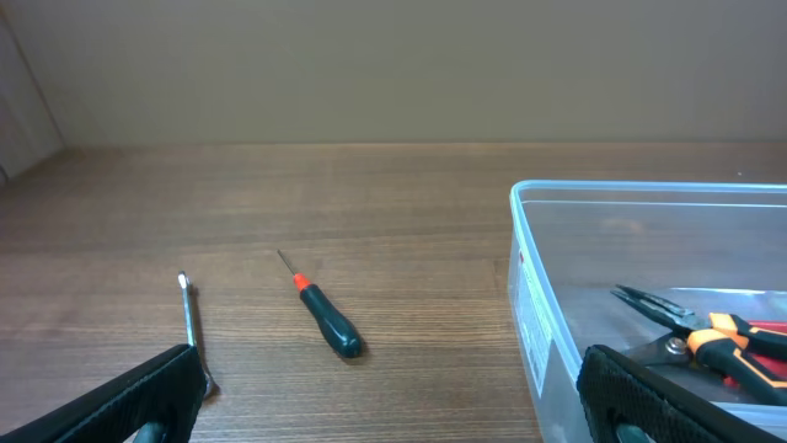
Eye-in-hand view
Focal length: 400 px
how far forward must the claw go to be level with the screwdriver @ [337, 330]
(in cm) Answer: 15.9
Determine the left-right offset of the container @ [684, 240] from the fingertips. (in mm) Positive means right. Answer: +233
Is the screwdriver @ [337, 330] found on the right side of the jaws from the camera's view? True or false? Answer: false
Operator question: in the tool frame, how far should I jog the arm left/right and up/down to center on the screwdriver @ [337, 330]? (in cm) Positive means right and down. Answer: [-4.1, +12.9]
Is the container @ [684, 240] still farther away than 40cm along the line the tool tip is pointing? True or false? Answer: false
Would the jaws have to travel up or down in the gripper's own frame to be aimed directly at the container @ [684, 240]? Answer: down
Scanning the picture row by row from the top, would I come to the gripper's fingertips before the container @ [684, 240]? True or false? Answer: false
